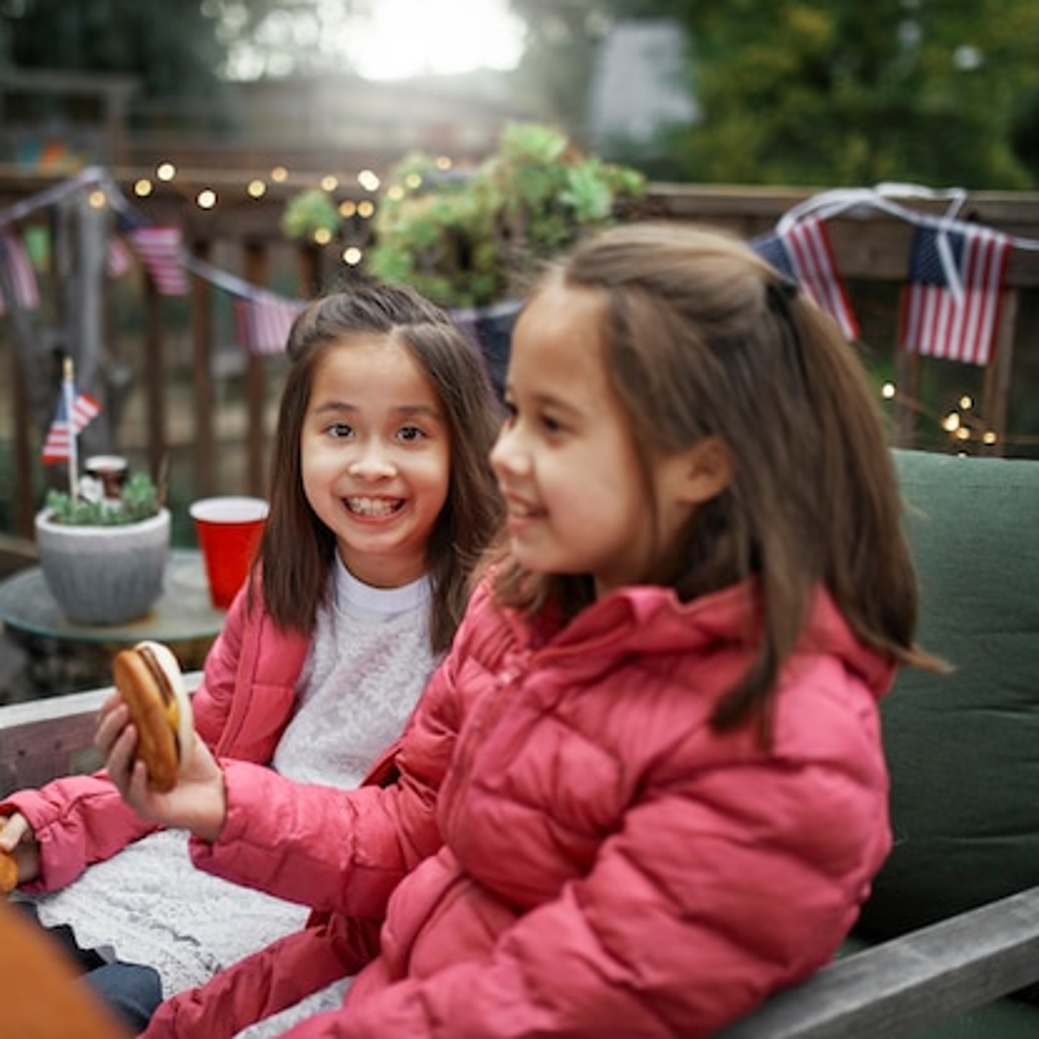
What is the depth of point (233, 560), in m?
2.707
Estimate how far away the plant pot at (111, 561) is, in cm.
265.6
